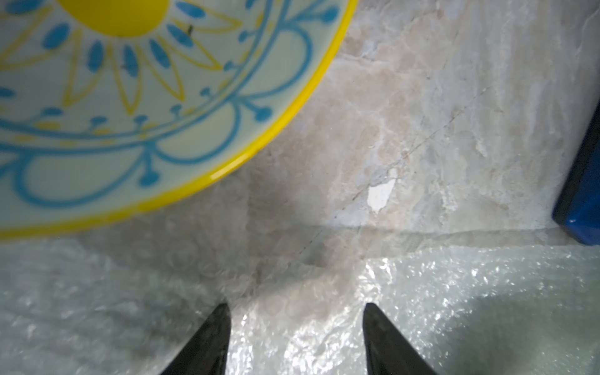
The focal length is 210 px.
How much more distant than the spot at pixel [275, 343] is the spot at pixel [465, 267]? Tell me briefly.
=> Just about 1.7 in.
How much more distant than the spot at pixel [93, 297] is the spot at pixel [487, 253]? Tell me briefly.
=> Just about 3.2 in.
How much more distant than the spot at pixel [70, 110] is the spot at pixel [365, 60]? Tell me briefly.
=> Just about 1.8 in.
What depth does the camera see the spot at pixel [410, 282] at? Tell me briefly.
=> Around 5.4 in.
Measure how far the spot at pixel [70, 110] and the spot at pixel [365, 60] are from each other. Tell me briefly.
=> Close to 4.6 in.
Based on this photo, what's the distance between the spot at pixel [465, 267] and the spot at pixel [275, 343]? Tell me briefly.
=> Close to 5.7 in.
